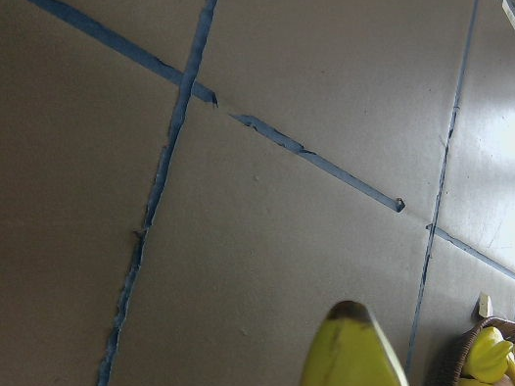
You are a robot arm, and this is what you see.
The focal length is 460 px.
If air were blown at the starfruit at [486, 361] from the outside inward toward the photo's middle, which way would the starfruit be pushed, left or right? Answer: left
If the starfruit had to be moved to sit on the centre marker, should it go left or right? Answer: left
